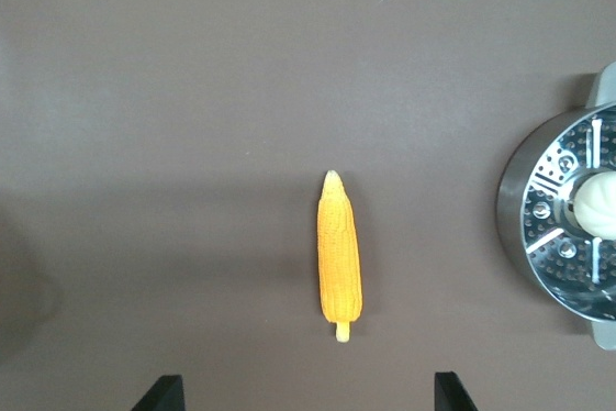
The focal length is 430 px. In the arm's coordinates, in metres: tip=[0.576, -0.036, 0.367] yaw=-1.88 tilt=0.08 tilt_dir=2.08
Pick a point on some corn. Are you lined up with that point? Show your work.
Corn: at (337, 242)
Going straight down, the gripper lands at: (341, 227)
Error right in the image ≈ -0.005 m
Error up in the image ≈ -0.016 m
Image right, in the arm's axes = (cos(yaw), sin(yaw)) = (cos(-1.88), sin(-1.88)) = (-0.304, -0.953)
Image up, in the arm's axes = (-sin(yaw), cos(yaw)) = (0.953, -0.304)
Move = error right × image right + error up × image up = -0.005 × (-0.304, -0.953) + (-0.016) × (0.953, -0.304) = (-0.014, 0.010) m
Target = tip + move = (0.576, -0.036) + (-0.014, 0.010) = (0.562, -0.026) m
Distance to move = √((-0.014)² + 0.010²) = 0.017 m
Lined up (within 0.02 m)? 0.017 < 0.02, so yes
